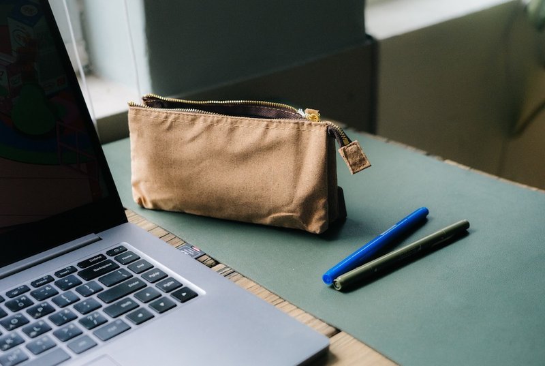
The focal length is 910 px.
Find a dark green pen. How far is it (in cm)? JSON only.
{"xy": [398, 255], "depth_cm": 75.8}
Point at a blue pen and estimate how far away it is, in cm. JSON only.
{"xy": [375, 245], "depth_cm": 77.4}
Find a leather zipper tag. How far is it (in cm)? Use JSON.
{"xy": [354, 157], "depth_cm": 77.2}
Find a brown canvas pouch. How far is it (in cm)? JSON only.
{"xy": [239, 162], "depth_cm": 81.4}
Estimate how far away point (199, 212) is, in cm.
84.4
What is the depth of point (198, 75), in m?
1.07
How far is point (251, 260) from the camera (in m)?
0.78
